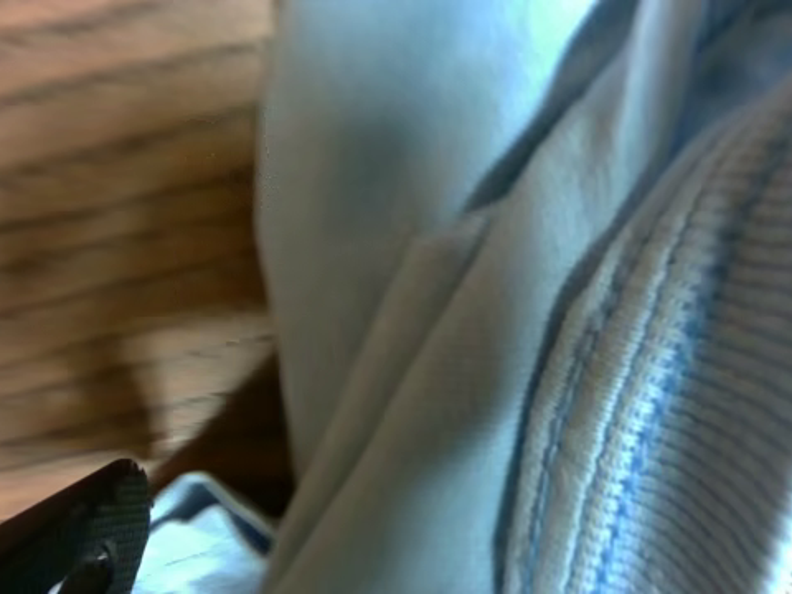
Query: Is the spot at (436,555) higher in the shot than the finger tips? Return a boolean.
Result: False.
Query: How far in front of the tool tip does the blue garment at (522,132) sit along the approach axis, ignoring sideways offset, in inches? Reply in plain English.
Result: The remaining forward travel before the fingers are even with the blue garment at (522,132) is 1.0 in.
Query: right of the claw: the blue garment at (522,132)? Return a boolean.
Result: true
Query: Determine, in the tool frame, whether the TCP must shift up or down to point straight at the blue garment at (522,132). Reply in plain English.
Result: To aim directly at the blue garment at (522,132), the end effector must shift, in its own frame, up.
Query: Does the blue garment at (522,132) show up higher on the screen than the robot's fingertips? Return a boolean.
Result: True.
